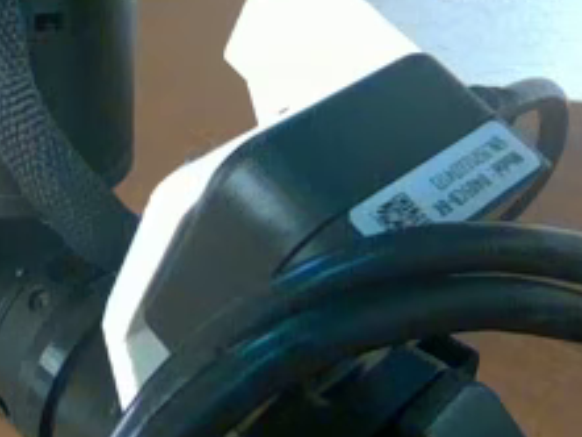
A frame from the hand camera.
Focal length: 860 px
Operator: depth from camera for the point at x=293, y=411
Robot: It's roughly 153 mm from the lens.
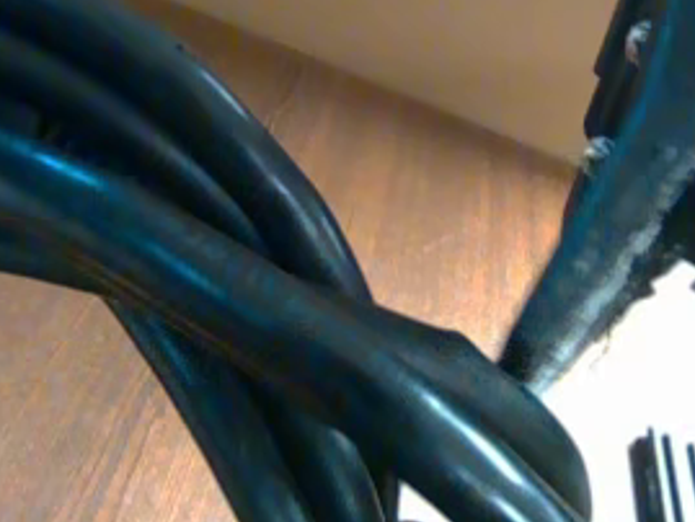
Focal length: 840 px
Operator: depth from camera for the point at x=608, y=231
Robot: It's roughly 85 mm from the lens.
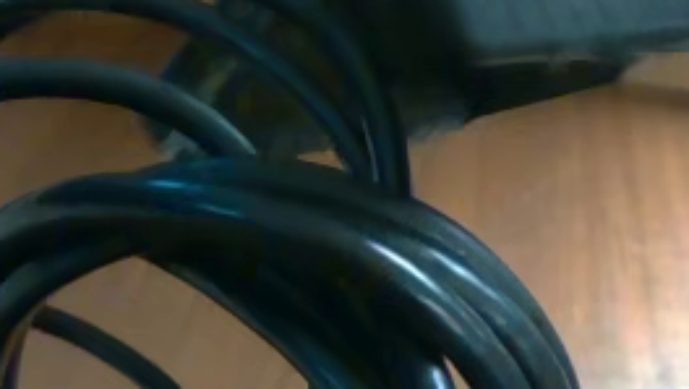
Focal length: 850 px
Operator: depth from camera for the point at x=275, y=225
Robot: It's roughly 101 mm from the lens.
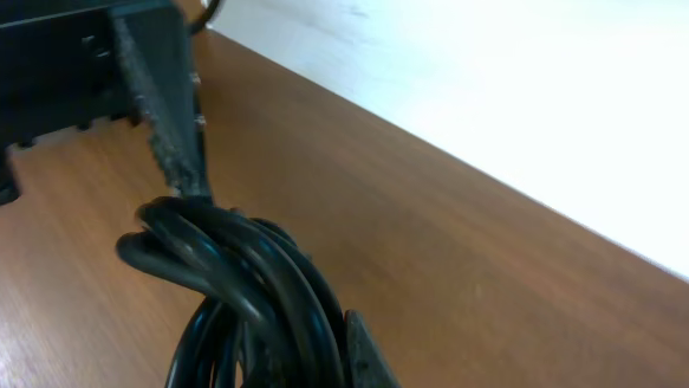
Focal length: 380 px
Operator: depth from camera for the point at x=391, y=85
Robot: It's roughly 664 mm from the lens.
